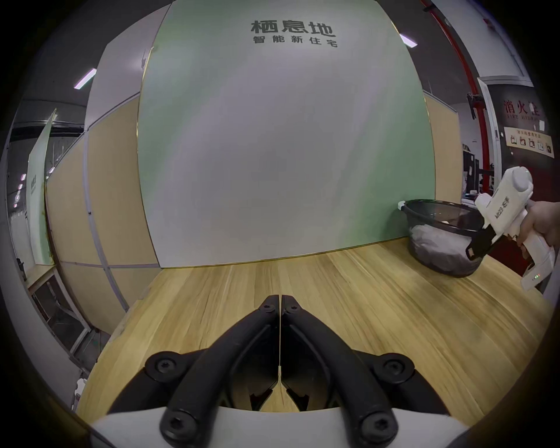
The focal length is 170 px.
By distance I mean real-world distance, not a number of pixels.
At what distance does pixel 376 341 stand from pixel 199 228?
0.521 m

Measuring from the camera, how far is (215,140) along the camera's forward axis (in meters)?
0.407

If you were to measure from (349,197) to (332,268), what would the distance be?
0.224 m

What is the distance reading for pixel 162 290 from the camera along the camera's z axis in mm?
374

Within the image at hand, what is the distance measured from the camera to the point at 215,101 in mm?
373

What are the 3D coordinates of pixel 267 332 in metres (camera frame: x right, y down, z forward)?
(-0.007, 0.056, 0.075)

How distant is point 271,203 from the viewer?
0.470 meters

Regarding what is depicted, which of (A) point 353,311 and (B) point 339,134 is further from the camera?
(B) point 339,134

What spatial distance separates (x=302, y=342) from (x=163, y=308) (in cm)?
41.4

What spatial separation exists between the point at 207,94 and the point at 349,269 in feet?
2.149

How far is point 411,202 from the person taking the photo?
0.473 meters

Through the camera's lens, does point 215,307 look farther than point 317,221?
No

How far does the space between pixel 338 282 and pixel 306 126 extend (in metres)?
0.432

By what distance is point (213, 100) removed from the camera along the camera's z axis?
0.371m

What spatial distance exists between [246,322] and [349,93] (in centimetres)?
61.6

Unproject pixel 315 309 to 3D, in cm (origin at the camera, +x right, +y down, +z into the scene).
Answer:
(7.3, 17.4, 30.7)

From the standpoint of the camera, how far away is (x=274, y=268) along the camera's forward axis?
472mm

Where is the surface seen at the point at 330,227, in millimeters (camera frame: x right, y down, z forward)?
(159, 10, 505)

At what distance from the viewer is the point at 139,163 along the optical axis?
1.281 feet

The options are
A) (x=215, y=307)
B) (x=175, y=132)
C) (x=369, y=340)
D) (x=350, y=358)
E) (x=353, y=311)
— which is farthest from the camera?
(x=175, y=132)

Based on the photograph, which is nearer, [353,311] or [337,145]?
[353,311]

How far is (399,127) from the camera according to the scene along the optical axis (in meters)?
0.429

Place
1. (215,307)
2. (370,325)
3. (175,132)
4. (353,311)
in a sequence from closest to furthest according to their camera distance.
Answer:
(370,325) → (353,311) → (215,307) → (175,132)
